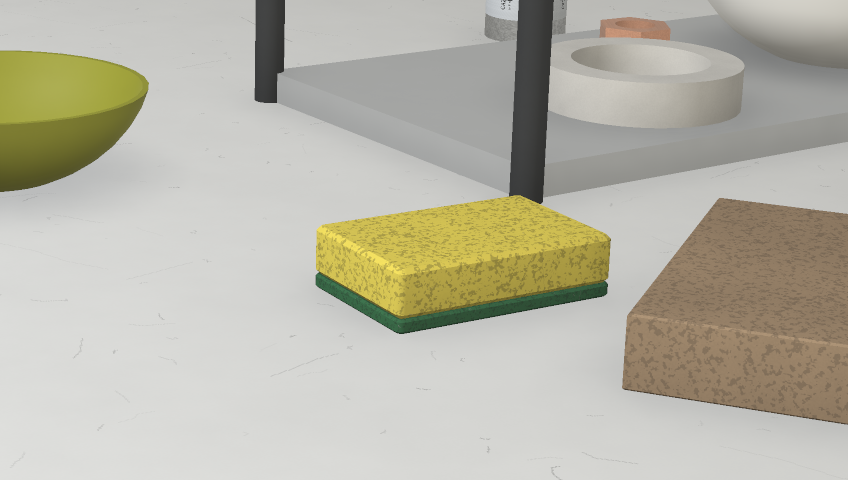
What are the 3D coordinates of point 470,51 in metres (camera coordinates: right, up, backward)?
(0.028, 0.113, -1.244)

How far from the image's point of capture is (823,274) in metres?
0.818

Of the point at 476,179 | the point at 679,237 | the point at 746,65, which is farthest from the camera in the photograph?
the point at 746,65

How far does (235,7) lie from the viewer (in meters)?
1.430

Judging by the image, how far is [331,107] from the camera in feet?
3.716

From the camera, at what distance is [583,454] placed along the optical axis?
716 mm

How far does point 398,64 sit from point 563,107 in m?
0.140

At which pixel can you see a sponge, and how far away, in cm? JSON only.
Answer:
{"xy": [461, 262], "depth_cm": 83.0}

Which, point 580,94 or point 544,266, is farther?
point 580,94

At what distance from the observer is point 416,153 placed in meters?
1.075

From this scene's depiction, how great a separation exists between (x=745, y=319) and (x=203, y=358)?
20.4 cm

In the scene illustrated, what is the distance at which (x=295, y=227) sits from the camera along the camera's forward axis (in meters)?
0.953

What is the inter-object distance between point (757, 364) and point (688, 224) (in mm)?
231

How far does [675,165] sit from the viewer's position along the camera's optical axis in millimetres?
1063

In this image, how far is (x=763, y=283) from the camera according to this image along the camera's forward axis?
2.639 feet

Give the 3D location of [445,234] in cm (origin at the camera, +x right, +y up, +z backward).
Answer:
(0.9, 0.2, -86.1)

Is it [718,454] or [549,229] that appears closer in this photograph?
[718,454]

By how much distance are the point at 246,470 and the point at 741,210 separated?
29.7 centimetres
